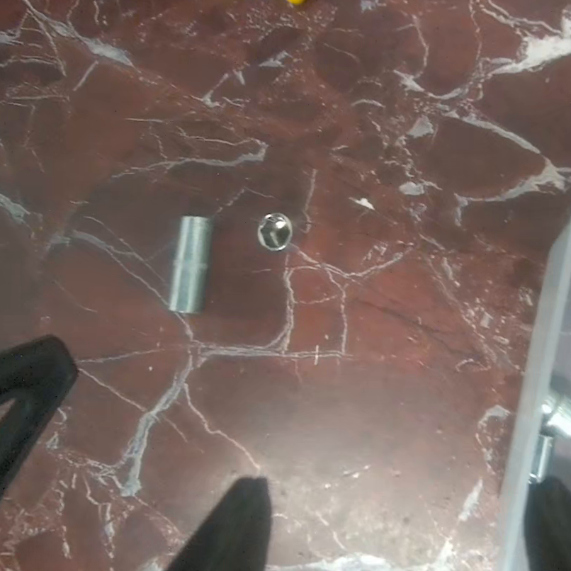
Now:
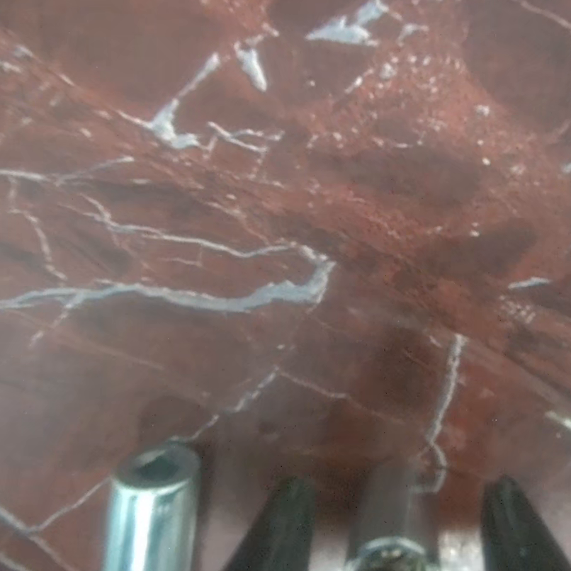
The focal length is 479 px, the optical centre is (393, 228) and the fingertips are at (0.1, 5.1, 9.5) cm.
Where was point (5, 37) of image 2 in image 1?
[153, 73]
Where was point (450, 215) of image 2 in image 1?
[310, 124]
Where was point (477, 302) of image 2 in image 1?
[321, 156]
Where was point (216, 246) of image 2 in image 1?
[224, 142]
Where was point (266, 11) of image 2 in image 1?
[244, 57]
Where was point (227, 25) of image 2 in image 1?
[231, 63]
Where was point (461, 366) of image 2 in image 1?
[315, 181]
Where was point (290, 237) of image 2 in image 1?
[251, 136]
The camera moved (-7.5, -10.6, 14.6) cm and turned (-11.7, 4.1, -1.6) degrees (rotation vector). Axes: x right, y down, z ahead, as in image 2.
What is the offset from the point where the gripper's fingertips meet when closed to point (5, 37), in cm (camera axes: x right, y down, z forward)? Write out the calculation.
In image 1: (153, 73)
Lens distortion: small, but non-square pixels can throw off triangulation
Depth by eye ≈ 10.3 cm
Right of the camera ≈ -8.4 cm
Down from the camera ≈ -3.8 cm
From the fingertips = (right, down, depth) - fingertips = (-8.4, -3.8, 10.3) - (0.1, 5.1, 9.5) = (-8.5, -8.9, 0.8) cm
Between the fingers? no
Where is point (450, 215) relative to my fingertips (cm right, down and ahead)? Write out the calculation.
In image 1: (310, 124)
Lens distortion: small, but non-square pixels can throw off triangulation
Depth by eye ≈ 10.2 cm
Right of the camera = (x - centre x) * depth / focal length = (450 - 393) * 10.2 / 479 = 1.2 cm
Down from the camera = (y - centre y) * depth / focal length = (215 - 228) * 10.2 / 479 = -0.3 cm
From the fingertips = (right, down, depth) - fingertips = (1.2, -0.3, 10.2) - (0.1, 5.1, 9.5) = (1.1, -5.4, 0.7) cm
Between the fingers? no
